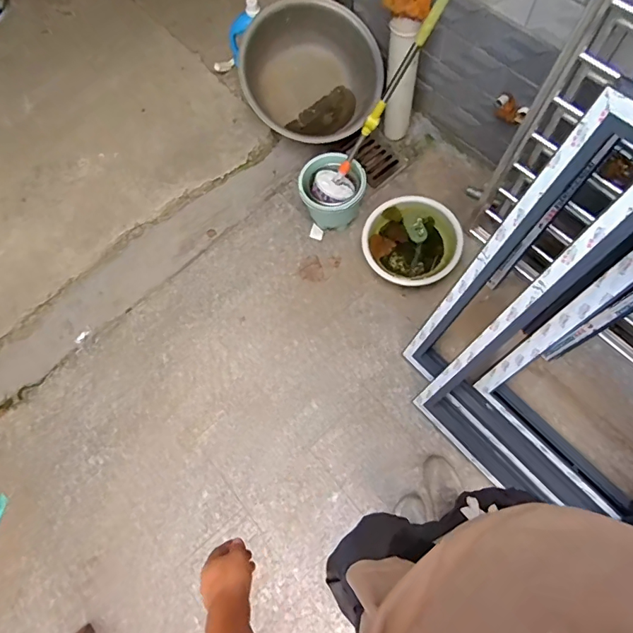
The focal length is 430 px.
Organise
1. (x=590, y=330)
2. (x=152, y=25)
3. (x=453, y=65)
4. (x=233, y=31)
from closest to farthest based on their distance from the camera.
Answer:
(x=590, y=330) < (x=453, y=65) < (x=233, y=31) < (x=152, y=25)

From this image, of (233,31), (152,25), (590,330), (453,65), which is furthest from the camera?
(152,25)

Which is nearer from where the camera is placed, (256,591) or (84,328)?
(256,591)

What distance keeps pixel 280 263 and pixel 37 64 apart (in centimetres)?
168.2

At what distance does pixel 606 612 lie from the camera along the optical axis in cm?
25.3

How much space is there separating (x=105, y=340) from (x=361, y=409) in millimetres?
1018

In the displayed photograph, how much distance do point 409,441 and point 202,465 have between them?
72.3 cm

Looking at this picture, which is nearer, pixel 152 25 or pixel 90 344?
pixel 90 344

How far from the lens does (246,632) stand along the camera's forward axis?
0.508 metres

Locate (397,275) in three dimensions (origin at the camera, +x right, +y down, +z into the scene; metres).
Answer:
(0.305, -0.156, 1.615)

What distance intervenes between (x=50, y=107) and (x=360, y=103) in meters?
1.471

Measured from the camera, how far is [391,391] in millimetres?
1526

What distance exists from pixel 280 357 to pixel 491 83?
1.215m

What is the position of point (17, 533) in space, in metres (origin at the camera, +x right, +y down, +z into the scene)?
(-1.031, 0.746, 1.474)

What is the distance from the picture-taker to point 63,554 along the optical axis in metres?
1.440

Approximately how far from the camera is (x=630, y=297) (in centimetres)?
110.3

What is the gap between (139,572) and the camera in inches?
54.88

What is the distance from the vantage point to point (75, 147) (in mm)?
1953

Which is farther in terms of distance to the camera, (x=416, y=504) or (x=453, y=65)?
(x=453, y=65)

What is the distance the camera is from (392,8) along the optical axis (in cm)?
137.3

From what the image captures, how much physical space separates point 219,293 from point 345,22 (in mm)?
1225

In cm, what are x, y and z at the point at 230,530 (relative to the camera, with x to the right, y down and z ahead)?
(-28.5, 71.2, 142.1)

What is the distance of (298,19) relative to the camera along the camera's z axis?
178.6 cm
